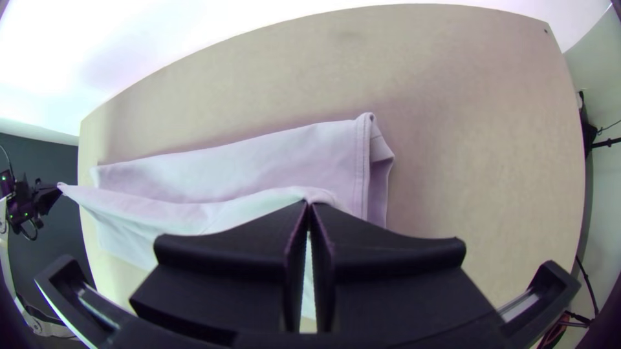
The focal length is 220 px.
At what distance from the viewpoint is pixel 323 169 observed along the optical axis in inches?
7.12

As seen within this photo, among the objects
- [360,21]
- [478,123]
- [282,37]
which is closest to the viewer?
[478,123]

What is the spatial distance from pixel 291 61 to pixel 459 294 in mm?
235

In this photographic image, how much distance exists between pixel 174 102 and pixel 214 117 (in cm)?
9.1

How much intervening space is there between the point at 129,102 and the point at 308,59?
0.366 m

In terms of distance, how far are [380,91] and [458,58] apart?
0.094 metres

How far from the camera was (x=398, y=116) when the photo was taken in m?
0.188

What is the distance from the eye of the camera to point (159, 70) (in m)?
0.300

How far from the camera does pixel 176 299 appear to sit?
0.028 meters

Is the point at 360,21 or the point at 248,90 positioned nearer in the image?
the point at 360,21

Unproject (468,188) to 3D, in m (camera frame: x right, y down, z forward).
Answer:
(0.144, 0.037, 0.161)

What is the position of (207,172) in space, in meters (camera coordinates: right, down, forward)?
(-0.109, 0.027, 0.220)

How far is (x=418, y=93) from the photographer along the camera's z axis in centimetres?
18.4

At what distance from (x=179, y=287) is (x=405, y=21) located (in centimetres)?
26.0

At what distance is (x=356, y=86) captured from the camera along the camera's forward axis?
201mm

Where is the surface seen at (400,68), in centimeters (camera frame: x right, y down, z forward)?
(8.7, -7.5, 19.0)

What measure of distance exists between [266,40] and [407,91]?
0.166m

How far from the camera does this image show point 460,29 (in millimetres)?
173

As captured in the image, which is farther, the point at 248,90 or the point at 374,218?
the point at 248,90

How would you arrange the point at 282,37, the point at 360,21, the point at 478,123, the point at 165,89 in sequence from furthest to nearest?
the point at 165,89
the point at 282,37
the point at 360,21
the point at 478,123

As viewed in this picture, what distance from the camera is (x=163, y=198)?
0.239m

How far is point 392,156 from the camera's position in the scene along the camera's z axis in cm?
18.3

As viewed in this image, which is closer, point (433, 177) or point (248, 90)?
point (433, 177)
